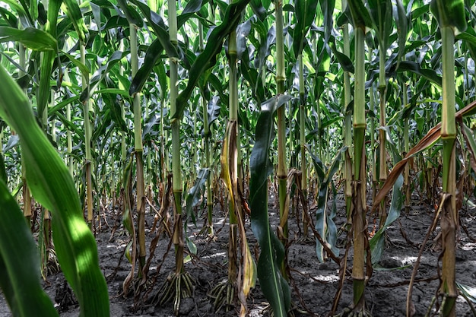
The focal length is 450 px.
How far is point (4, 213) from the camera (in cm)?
53.4
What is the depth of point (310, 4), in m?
1.160
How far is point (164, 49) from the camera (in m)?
1.153
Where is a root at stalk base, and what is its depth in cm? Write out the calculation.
Pixel: (223, 296)
Opposite edges: (218, 310), (226, 280)
Size in the image = √((226 - 218)² + (310 - 280)²) = 31 px
Physical size ≈ 8.4 cm
Distance from the camera = focal length · physical size / size in the image = 450 · 8.4 / 31 = 121.9 cm
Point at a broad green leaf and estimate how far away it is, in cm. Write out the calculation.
Pixel: (323, 204)
Opposite edges: (323, 261), (341, 148)
Size in the image = √((341 - 323)² + (261 - 148)²) = 114 px
Physical size ≈ 29.3 cm
Distance from the camera = focal length · physical size / size in the image = 450 · 29.3 / 114 = 115.7 cm
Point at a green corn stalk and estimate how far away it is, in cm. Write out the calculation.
Pixel: (138, 149)
Opposite edges: (131, 23), (141, 277)
Size in the image = √((141 - 131)² + (277 - 23)²) = 254 px
Physical size ≈ 72.5 cm
Distance from the camera = focal length · physical size / size in the image = 450 · 72.5 / 254 = 128.4 cm
